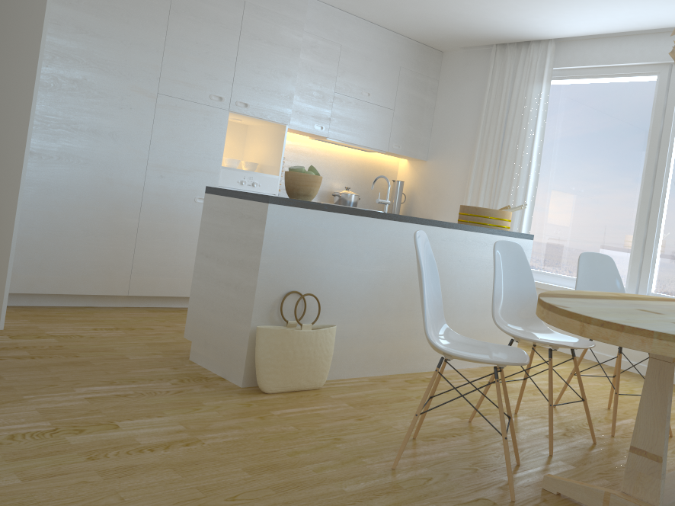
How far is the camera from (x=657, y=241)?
17.5 feet

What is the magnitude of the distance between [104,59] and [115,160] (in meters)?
0.67

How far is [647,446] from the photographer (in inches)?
94.1

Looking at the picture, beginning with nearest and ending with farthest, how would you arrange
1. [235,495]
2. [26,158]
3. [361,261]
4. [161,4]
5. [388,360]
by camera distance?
[235,495]
[26,158]
[361,261]
[388,360]
[161,4]

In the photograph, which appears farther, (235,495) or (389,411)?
(389,411)

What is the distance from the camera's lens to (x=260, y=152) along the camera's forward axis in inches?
227

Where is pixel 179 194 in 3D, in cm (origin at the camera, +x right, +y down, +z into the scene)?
(-117, -43, 495)

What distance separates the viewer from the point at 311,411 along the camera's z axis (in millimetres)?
3145

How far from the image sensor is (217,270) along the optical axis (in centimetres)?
357

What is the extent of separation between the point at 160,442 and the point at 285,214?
128 cm

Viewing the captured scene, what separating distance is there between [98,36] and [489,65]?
12.1ft

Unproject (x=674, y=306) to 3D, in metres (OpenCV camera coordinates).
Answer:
(1.49, 0.23, 3.00)

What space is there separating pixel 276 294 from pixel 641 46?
3933mm

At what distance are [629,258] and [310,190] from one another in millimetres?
3206

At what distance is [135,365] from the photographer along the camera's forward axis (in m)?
3.45

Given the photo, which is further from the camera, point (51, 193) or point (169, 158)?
point (169, 158)

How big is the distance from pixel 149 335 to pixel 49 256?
914 mm

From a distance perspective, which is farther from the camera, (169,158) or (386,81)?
(386,81)

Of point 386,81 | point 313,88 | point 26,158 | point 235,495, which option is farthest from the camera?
point 386,81

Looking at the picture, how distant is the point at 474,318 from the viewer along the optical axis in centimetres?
456

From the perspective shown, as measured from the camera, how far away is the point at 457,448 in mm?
2940

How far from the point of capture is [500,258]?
342 cm

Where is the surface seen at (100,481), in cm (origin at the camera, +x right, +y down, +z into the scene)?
(-73, 70, 212)
